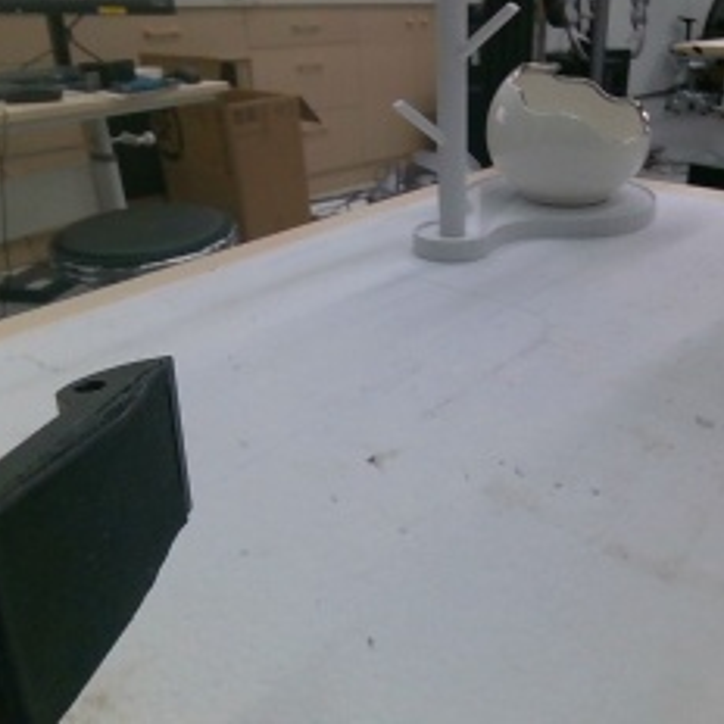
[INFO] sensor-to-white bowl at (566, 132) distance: 51.5 centimeters
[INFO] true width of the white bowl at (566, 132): 12.6 centimeters
